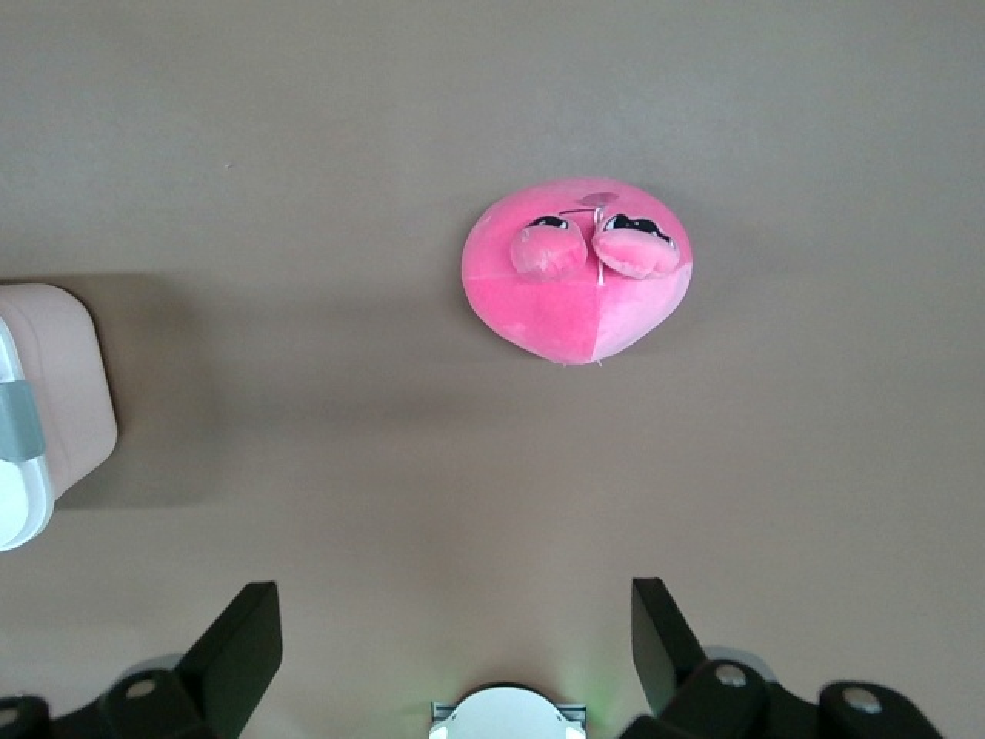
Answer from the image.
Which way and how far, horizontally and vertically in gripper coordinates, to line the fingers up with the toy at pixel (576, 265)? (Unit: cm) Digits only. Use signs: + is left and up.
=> [-6.5, 10.2]
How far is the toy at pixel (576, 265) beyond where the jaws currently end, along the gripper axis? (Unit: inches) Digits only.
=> 9.2
